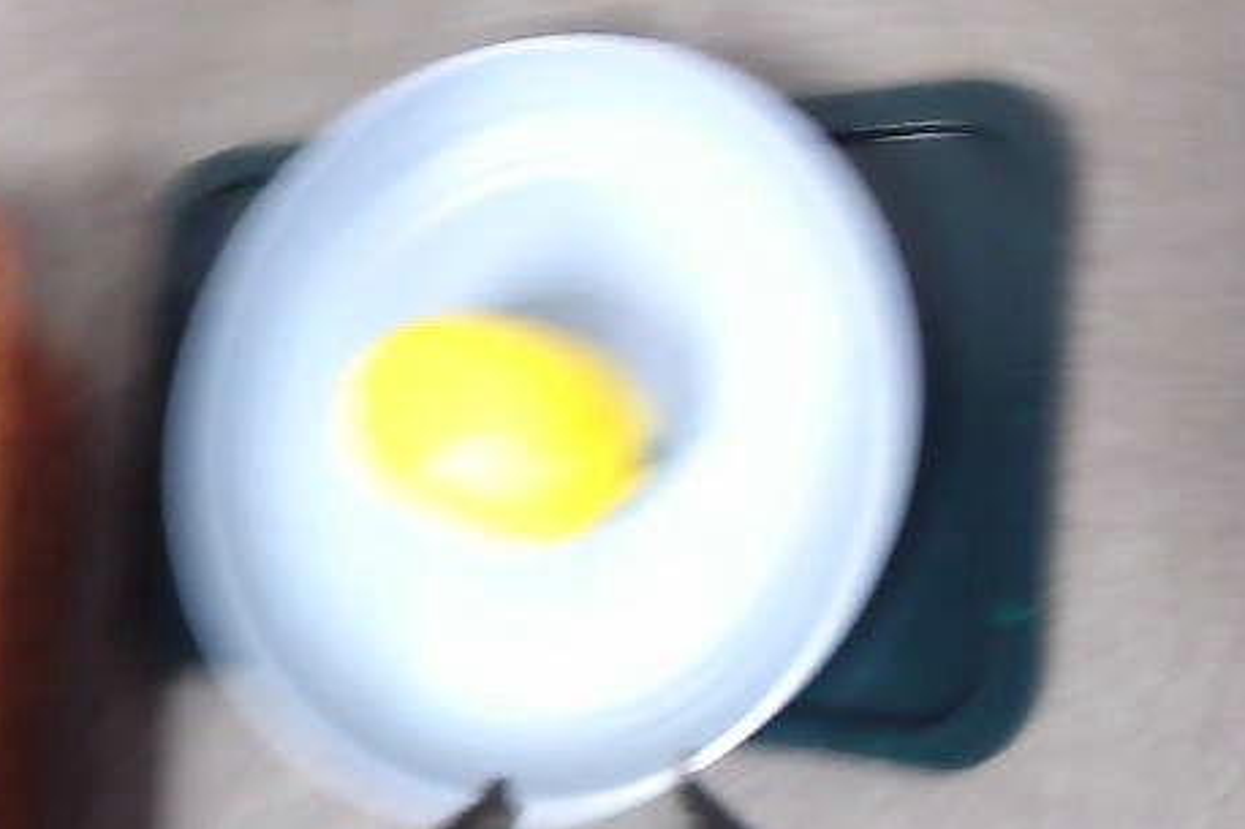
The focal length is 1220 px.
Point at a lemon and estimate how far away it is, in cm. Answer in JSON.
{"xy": [496, 425], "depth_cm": 26.7}
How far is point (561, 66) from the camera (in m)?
0.305
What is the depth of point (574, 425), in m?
0.266
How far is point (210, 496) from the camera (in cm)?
32.9
